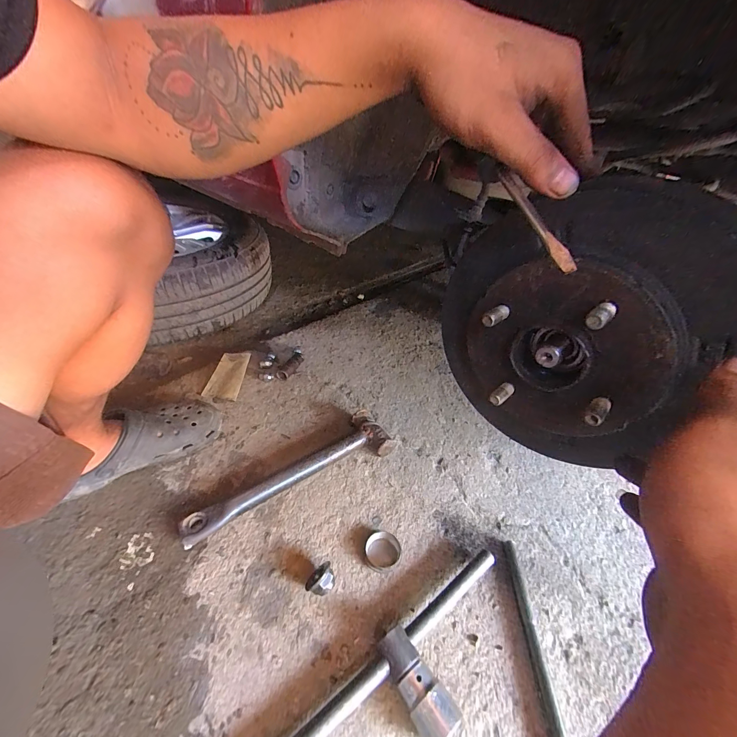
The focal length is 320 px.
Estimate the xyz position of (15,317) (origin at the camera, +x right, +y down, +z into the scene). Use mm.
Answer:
(-254, -36, 233)

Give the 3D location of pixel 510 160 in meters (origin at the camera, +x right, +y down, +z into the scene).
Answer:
(0.083, -0.121, 0.189)

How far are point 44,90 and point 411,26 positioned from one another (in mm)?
209

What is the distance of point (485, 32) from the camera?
0.171 m

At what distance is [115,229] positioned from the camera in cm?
24.4

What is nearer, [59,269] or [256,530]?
[59,269]

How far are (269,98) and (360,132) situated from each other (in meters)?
0.314

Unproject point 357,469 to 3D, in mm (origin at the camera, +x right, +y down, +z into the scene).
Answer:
(-20, 175, 561)

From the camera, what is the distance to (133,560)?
0.423m

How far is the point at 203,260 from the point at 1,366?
52.0cm

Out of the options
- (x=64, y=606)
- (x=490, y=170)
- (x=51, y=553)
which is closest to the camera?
(x=490, y=170)

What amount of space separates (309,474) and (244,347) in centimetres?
41.7

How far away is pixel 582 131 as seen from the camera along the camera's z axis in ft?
0.662

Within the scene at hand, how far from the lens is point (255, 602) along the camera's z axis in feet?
1.315

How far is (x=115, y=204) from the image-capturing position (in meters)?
0.238

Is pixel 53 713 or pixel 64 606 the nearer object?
pixel 53 713

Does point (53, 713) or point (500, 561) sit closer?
point (53, 713)

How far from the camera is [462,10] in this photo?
177 mm

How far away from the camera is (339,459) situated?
56.9 centimetres

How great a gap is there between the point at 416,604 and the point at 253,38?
566 mm

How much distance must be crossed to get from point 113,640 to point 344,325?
0.722 metres

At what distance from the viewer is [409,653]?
1.150 feet

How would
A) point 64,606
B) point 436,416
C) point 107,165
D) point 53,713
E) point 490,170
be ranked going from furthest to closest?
1. point 436,416
2. point 64,606
3. point 53,713
4. point 107,165
5. point 490,170
